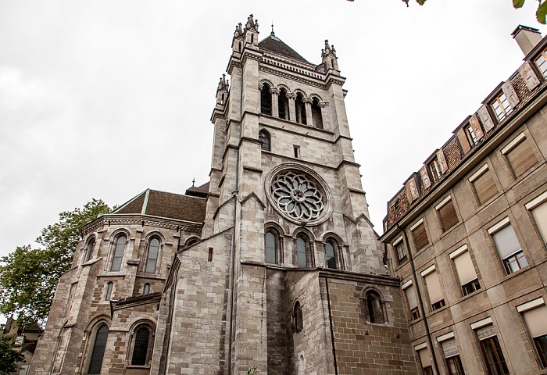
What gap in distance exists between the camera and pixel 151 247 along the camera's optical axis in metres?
26.5

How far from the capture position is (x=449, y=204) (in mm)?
14430

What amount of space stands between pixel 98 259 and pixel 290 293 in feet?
43.8

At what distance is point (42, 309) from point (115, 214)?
30.3 ft

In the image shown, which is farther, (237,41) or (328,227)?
(237,41)

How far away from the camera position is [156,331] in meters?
19.4

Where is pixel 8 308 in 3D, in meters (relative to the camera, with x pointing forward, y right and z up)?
(27.77, -18.14, -8.28)

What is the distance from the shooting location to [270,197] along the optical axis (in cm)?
2214

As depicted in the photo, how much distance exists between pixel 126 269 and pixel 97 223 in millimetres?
4172

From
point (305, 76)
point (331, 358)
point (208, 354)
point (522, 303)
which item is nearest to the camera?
point (522, 303)

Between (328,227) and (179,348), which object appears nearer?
(179,348)

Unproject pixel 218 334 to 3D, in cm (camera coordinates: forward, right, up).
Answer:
(1712, -233, -623)

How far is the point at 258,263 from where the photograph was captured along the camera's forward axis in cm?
1834

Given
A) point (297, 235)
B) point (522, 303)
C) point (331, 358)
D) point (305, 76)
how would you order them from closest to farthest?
point (522, 303)
point (331, 358)
point (297, 235)
point (305, 76)

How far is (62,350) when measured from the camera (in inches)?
831

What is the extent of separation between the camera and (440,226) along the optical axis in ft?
48.3

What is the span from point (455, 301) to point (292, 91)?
19.2 metres

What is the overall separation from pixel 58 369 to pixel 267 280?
11.8 metres

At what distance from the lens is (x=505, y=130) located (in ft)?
39.5

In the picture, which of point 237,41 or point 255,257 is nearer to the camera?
point 255,257

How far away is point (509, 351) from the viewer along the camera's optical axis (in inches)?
427

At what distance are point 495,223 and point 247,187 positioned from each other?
12207 mm

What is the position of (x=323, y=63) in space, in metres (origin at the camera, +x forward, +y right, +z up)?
(32.09, 4.00, 9.82)
